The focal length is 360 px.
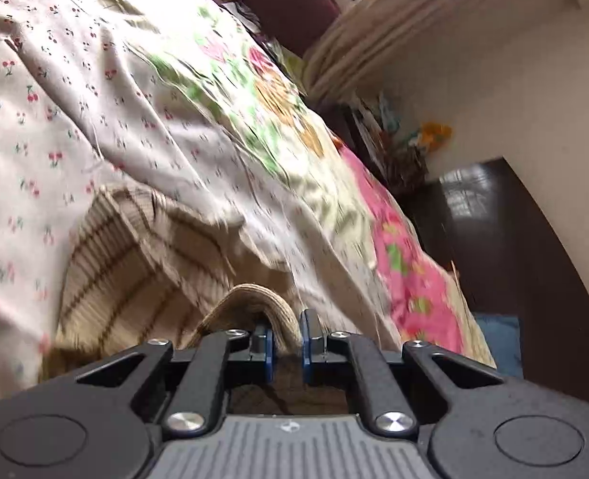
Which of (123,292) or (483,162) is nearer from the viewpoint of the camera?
(123,292)

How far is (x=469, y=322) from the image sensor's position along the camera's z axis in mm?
959

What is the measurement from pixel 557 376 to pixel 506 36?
6.111 feet

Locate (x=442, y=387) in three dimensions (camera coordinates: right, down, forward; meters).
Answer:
(0.034, 0.034, 0.072)

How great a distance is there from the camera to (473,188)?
145.6 cm

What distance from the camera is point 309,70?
182.2cm

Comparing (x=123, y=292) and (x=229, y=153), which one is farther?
(x=229, y=153)

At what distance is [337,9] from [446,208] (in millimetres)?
1304

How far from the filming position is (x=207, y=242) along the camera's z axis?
1.139 ft

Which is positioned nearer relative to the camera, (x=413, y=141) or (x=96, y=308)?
(x=96, y=308)

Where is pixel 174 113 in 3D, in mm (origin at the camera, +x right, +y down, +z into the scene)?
(-160, -168, 436)

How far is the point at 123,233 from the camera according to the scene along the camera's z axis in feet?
0.813

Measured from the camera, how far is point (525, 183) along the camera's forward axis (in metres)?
1.337

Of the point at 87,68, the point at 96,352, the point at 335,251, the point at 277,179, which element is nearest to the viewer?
the point at 96,352

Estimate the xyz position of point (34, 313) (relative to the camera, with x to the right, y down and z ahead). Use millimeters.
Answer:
(-173, 50, 188)

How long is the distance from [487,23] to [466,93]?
22.66 inches

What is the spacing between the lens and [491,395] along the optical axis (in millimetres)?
64

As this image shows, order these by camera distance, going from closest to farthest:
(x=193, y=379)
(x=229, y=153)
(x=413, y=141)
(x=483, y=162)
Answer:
(x=193, y=379), (x=229, y=153), (x=483, y=162), (x=413, y=141)

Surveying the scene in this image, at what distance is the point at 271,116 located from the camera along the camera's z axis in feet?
2.414

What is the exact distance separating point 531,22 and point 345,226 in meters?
1.959

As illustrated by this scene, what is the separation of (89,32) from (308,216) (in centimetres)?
45.0

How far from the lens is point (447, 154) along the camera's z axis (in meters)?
1.727

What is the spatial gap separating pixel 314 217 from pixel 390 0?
1686mm
